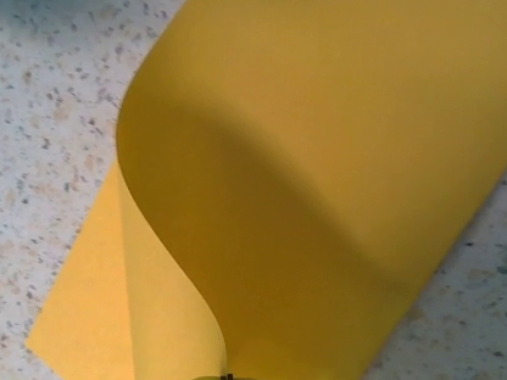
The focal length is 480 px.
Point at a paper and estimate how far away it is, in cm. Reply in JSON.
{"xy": [346, 84], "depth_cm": 12.0}
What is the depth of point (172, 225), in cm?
14.0
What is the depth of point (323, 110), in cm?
12.2
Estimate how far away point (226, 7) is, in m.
0.13
